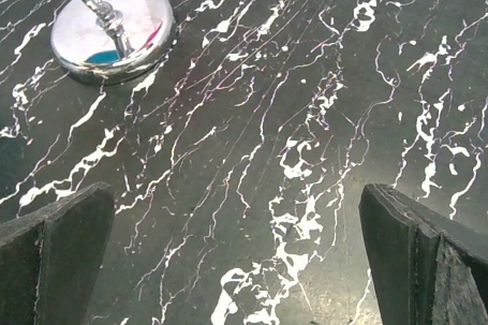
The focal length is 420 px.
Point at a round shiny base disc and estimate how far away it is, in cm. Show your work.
Location: (83, 48)
Endpoints: (58, 60), (169, 5)
Size in pixels = √((169 − 58)² + (60 − 5)²) = 124 px
Real size ≈ 13.8 cm
Distance from the camera = focal length × real size ÷ size in pixels = 420 × 13.8 ÷ 124 = 46.7 cm
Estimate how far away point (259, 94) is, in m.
0.434
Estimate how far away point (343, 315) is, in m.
0.326
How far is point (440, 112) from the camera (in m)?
0.404
